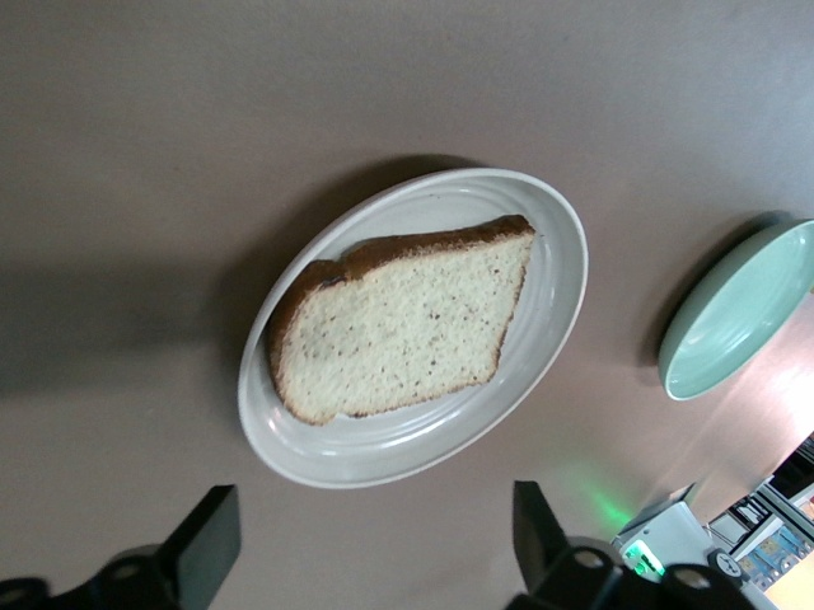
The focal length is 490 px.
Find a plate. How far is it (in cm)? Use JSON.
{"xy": [349, 451], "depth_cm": 28.9}
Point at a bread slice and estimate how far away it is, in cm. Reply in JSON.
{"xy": [397, 324], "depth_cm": 24.1}
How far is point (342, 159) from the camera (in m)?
0.197
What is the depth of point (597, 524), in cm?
71.1
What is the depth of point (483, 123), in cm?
22.0
